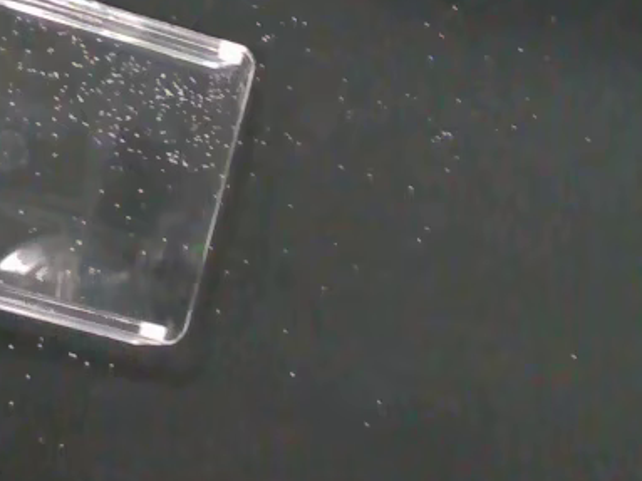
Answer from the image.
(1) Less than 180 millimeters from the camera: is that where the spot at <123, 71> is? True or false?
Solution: false
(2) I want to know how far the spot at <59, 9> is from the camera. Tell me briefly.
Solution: Approximately 305 millimeters.
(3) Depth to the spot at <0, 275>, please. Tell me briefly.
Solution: Looks like 279 millimeters.
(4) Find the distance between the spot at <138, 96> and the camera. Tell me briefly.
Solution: Estimated at 303 millimeters.
